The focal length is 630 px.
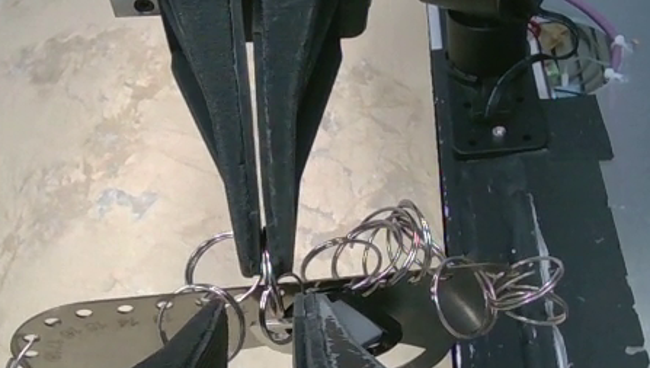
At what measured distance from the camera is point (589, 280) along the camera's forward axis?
16.02 inches

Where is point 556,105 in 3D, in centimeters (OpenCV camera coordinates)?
(18.2, -6.2, 50.0)

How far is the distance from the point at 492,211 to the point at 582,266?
0.072 m

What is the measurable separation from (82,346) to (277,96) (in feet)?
0.284

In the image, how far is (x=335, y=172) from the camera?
1.665 feet

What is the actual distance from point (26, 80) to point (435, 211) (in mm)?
469

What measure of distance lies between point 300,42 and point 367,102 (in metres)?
0.415

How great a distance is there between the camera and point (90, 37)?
2.264 ft

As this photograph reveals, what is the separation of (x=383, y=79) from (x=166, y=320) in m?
0.432

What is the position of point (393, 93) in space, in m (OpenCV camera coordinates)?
(0.059, -0.078, 0.550)

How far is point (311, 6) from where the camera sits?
136 millimetres

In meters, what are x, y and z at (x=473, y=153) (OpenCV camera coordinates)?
(0.113, -0.023, 0.483)

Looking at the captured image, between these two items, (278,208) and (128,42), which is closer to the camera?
(278,208)

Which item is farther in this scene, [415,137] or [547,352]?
[415,137]

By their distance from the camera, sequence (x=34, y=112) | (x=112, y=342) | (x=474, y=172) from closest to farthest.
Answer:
(x=112, y=342) → (x=474, y=172) → (x=34, y=112)

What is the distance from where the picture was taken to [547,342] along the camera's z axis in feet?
1.278

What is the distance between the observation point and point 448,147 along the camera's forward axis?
19.68 inches

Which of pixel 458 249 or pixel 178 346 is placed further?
pixel 458 249

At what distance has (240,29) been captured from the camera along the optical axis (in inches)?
5.42

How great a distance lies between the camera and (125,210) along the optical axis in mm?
526

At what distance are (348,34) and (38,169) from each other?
473 millimetres

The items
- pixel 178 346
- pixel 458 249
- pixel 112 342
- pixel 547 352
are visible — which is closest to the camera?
pixel 178 346

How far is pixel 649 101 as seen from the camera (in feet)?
1.595
